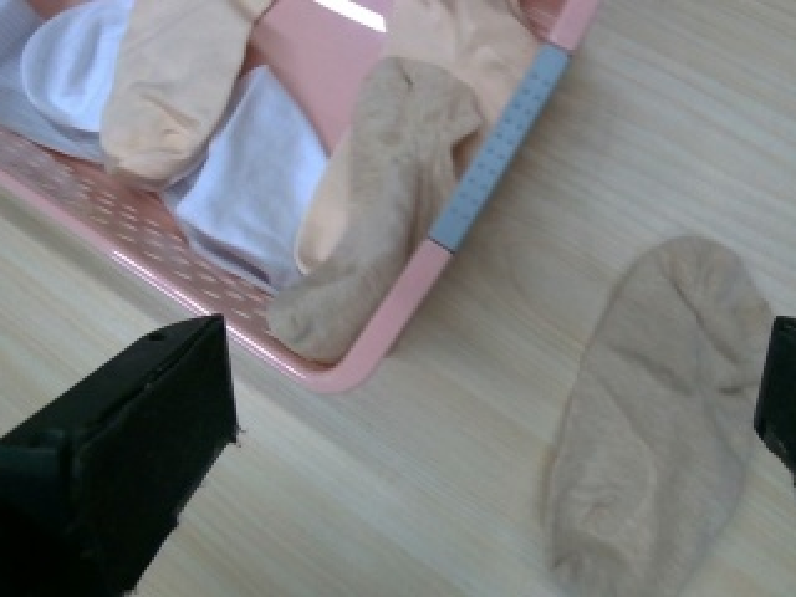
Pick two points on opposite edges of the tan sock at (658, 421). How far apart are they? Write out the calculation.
Physical size ~ 8.2 cm
Endpoints: (571, 397), (751, 448)
Apparent size = sqrt((751 - 571)**2 + (448 - 397)**2) = 187 px
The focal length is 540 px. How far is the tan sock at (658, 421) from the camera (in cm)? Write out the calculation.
Distance from the camera = focal length * physical size / apparent size = 540 * 8.2 / 187 = 23.7 cm
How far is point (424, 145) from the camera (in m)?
0.251
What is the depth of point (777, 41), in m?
0.253
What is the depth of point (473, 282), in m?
0.264
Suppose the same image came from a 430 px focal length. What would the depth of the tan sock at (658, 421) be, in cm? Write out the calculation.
Distance from the camera = focal length * physical size / apparent size = 430 * 8.2 / 187 = 18.9 cm
